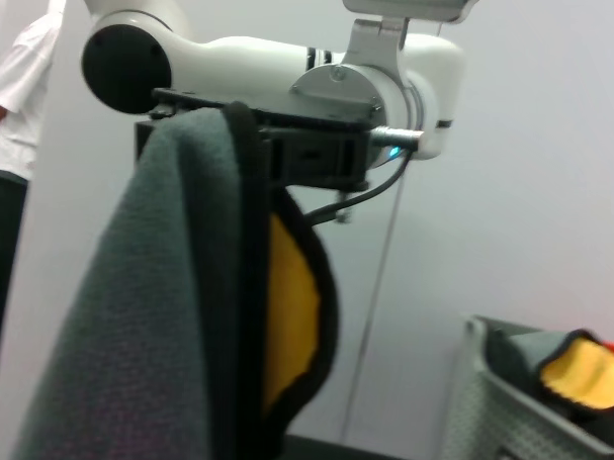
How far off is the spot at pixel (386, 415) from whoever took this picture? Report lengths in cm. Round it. ~69 cm
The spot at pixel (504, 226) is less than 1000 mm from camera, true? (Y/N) Y
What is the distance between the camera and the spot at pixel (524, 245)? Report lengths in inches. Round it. ~27 in
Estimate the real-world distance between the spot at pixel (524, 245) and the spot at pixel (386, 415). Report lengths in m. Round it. ~0.25 m
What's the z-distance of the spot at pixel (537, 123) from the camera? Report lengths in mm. ~686 mm
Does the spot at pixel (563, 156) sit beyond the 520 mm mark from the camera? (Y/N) Y
